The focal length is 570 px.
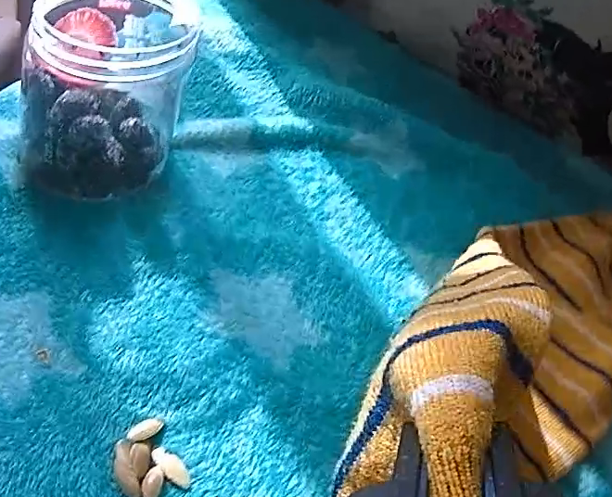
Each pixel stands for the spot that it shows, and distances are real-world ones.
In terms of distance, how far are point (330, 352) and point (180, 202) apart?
107 mm

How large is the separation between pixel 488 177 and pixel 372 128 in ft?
0.300

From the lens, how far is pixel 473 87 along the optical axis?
1.557 ft

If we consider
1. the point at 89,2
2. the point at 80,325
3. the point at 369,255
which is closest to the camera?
the point at 80,325

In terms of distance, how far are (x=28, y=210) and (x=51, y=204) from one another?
0.012 meters

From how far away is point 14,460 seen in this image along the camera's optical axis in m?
0.175

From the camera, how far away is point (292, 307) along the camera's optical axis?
0.864ft

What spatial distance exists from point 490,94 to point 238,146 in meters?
0.256

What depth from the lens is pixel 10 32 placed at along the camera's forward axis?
0.603m

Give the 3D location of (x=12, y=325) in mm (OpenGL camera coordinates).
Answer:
(-122, -28, -209)

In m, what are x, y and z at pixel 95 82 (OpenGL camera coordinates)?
(-0.096, 0.072, -0.232)

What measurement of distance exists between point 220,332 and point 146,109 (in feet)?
0.353

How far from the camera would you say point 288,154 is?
33.8cm

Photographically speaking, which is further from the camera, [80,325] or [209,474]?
[80,325]

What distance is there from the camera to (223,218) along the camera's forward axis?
11.30 inches

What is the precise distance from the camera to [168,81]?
0.250m

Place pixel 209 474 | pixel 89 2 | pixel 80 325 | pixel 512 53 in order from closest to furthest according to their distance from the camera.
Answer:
pixel 209 474, pixel 80 325, pixel 89 2, pixel 512 53

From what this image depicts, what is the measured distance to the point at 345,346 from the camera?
0.257m

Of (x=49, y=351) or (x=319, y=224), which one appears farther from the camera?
(x=319, y=224)

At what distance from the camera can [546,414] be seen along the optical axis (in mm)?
248

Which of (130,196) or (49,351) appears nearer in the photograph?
(49,351)

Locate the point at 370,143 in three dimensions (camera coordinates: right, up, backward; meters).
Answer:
(0.041, 0.070, -0.371)

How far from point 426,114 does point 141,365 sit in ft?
0.978
